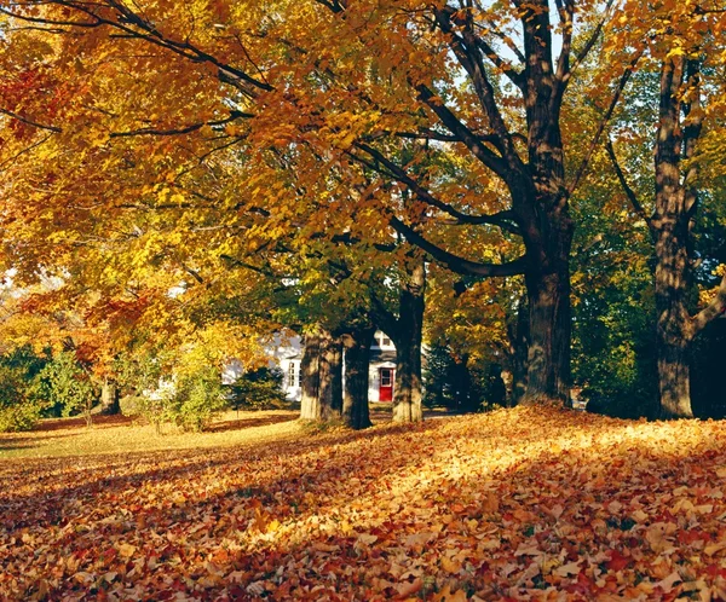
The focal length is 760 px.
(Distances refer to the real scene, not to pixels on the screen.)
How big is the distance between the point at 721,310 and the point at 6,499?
15037mm

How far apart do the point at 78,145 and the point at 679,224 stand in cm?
1380

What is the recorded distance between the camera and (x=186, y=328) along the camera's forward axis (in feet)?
87.3

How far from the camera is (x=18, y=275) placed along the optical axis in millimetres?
21172

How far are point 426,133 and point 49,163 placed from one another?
8.70m

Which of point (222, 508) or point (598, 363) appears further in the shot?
point (598, 363)

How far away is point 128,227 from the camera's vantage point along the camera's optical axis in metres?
22.1

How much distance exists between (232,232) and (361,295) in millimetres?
4564

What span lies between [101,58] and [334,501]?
314 inches

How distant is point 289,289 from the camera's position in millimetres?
22703

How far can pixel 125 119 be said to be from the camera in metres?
12.4

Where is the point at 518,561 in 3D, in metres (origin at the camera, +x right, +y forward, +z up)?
(1.15, 5.61, -1.92)

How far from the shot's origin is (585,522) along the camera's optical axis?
20.6 ft

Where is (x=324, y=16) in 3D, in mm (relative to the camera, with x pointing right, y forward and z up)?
(-884, 17625, 6608)

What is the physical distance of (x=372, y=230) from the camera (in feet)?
44.8

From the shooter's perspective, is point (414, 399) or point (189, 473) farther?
point (414, 399)

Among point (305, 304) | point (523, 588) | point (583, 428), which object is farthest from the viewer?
point (305, 304)

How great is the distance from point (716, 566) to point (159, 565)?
4735 mm

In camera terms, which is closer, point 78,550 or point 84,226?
point 78,550

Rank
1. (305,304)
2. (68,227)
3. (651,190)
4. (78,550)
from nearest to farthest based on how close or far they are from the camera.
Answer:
(78,550), (68,227), (305,304), (651,190)

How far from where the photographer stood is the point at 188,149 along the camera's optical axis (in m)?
12.5

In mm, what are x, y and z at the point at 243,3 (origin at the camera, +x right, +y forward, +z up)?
(-2340, 14922, 5856)

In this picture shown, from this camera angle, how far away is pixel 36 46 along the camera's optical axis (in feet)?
45.7
